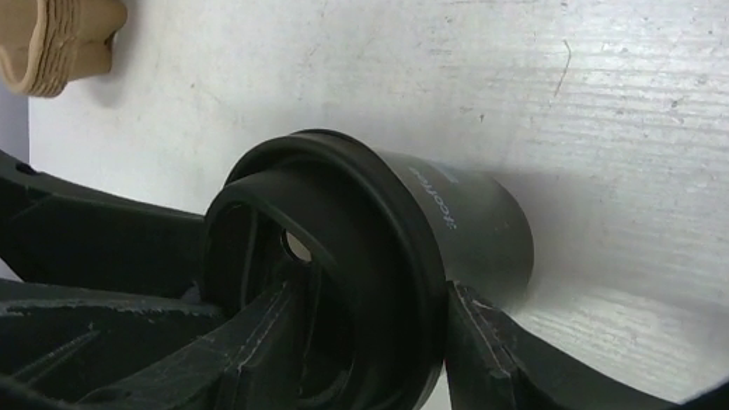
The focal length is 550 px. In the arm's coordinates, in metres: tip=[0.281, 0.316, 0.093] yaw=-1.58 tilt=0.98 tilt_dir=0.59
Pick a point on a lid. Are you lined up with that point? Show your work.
Lid: at (403, 273)
Going straight down, the gripper lands at: (367, 275)
Error right in the image ≈ 0.017 m
Error up in the image ≈ 0.005 m
Image right, in the arm's axes = (cos(yaw), sin(yaw)) = (cos(-1.58), sin(-1.58)) = (-0.009, -1.000)
Image up, in the arm's axes = (-sin(yaw), cos(yaw)) = (1.000, -0.009)
Move = error right × image right + error up × image up = 0.017 × (-0.009, -1.000) + 0.005 × (1.000, -0.009) = (0.005, -0.017) m
Target = tip + move = (0.281, 0.316) + (0.005, -0.017) = (0.286, 0.299) m
Length of the move = √(0.005² + (-0.017)²) = 0.018 m
Lined up (within 0.02 m)? 0.018 < 0.02, so yes
